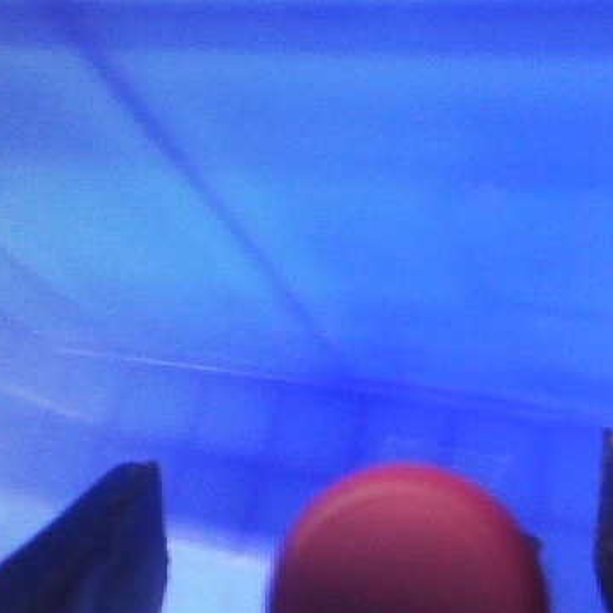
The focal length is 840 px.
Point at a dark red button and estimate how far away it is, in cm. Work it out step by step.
Pixel: (407, 593)
Endpoints: (269, 589), (548, 589)
Size in the image = 548 − 269 = 279 px
True size ≈ 3.7 cm
Depth = focal length × true size ÷ size in the image = 840 × 3.7 ÷ 279 = 11.1 cm
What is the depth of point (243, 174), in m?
0.110
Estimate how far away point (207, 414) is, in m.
0.203
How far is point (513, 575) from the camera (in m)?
0.108
